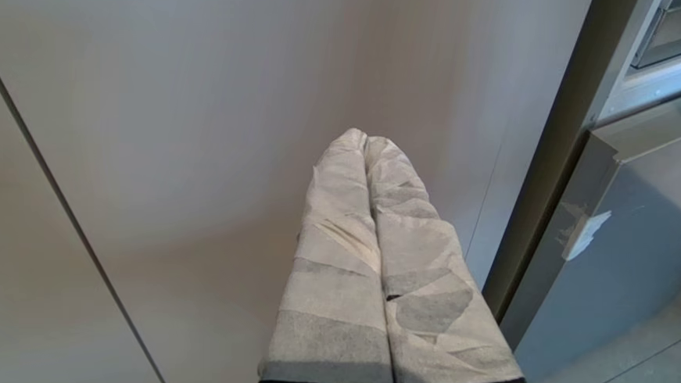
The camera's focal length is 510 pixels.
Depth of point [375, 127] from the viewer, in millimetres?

~501 millimetres

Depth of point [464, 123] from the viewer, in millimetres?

~565 millimetres

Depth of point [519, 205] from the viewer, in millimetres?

~797 millimetres

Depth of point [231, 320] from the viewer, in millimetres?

~623 millimetres

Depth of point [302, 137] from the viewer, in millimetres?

~467 millimetres

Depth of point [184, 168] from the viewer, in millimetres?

~428 millimetres

